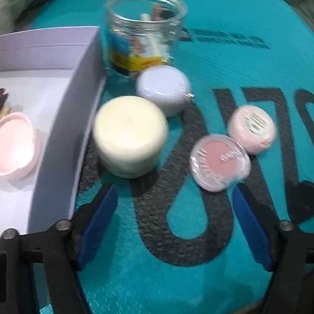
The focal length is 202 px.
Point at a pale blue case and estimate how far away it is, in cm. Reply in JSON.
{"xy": [163, 89], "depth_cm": 16.8}
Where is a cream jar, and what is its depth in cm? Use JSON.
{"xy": [129, 139], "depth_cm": 12.5}
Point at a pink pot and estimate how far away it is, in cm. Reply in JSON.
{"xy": [9, 146], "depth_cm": 12.4}
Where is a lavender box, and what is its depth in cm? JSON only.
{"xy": [83, 103], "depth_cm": 14.8}
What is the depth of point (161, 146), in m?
0.133
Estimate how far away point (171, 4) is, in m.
0.176
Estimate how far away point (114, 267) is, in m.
0.119
